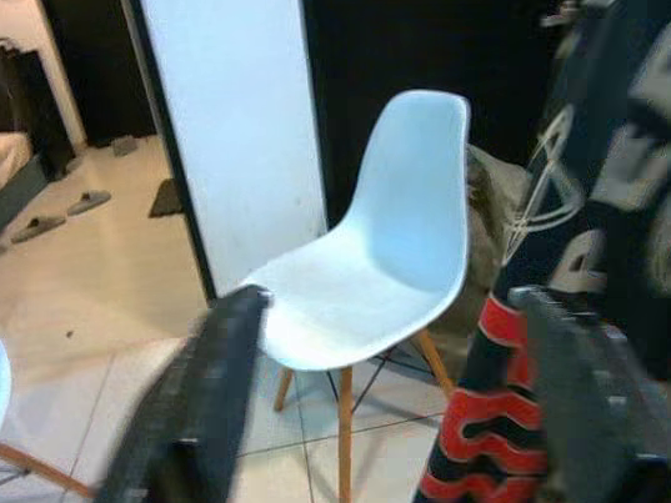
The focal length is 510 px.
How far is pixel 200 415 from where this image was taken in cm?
7.3

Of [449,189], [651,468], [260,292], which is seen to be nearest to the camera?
[651,468]

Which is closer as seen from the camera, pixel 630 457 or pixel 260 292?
pixel 630 457

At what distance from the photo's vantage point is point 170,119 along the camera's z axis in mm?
1113

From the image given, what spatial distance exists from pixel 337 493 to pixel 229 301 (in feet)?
3.535

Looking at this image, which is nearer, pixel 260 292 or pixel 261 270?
pixel 260 292

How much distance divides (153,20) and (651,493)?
1.139 meters

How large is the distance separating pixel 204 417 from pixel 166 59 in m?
1.114

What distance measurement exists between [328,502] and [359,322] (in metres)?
0.418

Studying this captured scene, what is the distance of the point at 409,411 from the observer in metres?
1.233

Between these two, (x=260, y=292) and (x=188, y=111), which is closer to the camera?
(x=260, y=292)

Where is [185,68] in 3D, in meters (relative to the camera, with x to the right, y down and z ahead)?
(-0.315, -0.386, 1.064)

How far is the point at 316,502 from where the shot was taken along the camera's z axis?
3.451 ft

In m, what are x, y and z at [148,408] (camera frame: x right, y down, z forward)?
(-0.028, 0.023, 0.077)

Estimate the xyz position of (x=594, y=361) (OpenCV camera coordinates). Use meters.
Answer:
(0.042, 0.018, 0.081)

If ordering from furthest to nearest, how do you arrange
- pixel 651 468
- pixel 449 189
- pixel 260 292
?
pixel 449 189 > pixel 260 292 > pixel 651 468

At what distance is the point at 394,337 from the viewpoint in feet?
2.817

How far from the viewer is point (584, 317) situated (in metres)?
0.091

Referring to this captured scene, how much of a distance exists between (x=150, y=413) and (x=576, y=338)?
0.069m

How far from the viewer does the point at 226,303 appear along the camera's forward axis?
10.4cm

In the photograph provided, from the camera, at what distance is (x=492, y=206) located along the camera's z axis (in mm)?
1107

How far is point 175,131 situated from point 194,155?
66 mm

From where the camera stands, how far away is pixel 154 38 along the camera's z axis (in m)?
1.026
